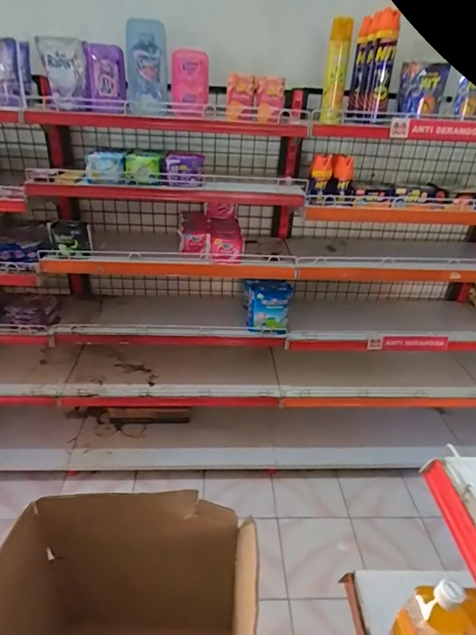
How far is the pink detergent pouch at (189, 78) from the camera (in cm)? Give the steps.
Edge pixels: (189, 48), (189, 116)
Actual size ~ 19.9 cm
Apparent size = 116 - 48 = 68 px
Focal length ~ 410 px
Depth = focal length * actual size / apparent size = 410 * 19.9 / 68 = 120.0 cm
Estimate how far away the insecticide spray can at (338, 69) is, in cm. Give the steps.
Edge pixels: (343, 16), (329, 124)
Actual size ~ 32.6 cm
Apparent size = sqrt((343 - 329)**2 + (124 - 16)**2) = 109 px
Depth = focal length * actual size / apparent size = 410 * 32.6 / 109 = 122.6 cm
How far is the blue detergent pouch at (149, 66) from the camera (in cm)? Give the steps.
Edge pixels: (144, 18), (149, 114)
Actual size ~ 28.5 cm
Apparent size = sqrt((149 - 144)**2 + (114 - 18)**2) = 96 px
Depth = focal length * actual size / apparent size = 410 * 28.5 / 96 = 121.7 cm
